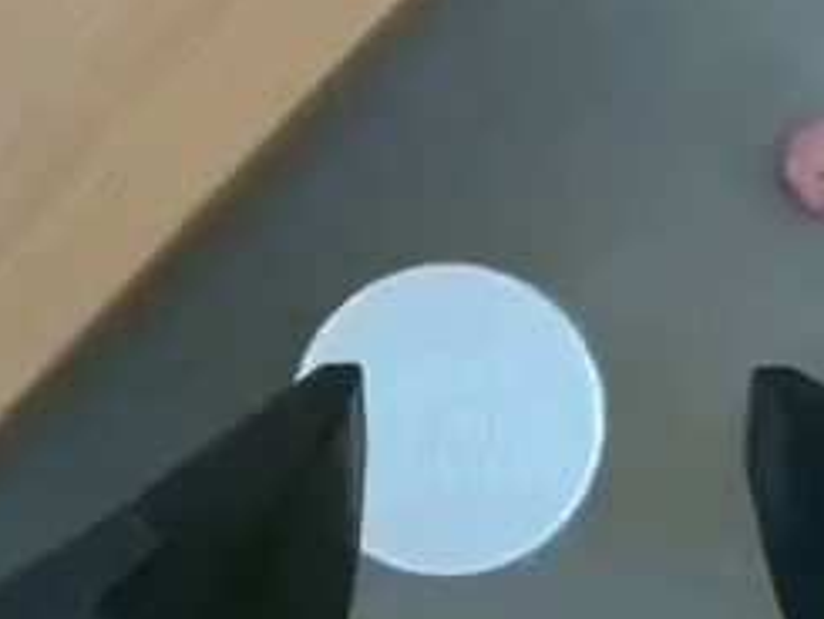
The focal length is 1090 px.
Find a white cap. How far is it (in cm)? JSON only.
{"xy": [485, 402], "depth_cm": 16.3}
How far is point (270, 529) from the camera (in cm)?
7.2
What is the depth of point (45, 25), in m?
0.177
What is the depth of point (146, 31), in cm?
17.7
